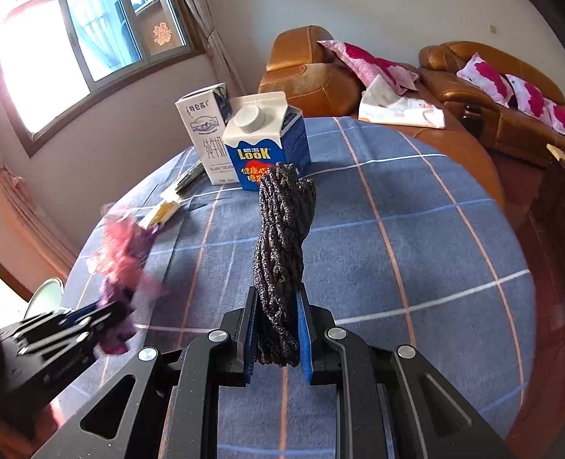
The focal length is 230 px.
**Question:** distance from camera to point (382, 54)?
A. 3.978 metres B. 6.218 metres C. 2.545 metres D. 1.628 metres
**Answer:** D

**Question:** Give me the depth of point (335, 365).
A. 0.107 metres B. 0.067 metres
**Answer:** B

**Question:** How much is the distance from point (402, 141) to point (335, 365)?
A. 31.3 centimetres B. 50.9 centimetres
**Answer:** A

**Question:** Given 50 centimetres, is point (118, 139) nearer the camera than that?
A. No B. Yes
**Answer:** A

